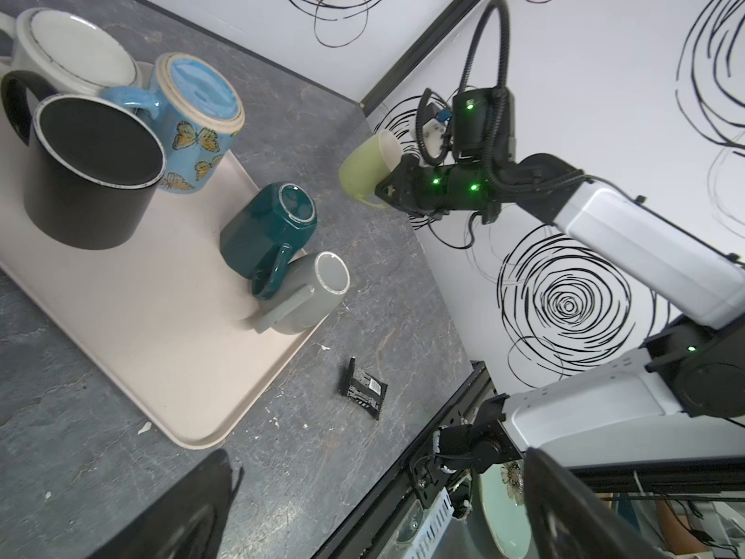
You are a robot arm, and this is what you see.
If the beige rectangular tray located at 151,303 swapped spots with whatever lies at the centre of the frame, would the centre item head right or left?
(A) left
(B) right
A
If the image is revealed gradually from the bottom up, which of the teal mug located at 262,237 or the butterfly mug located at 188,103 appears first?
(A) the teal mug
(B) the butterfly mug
A
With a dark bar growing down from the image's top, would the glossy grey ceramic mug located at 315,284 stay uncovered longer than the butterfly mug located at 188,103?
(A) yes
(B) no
A
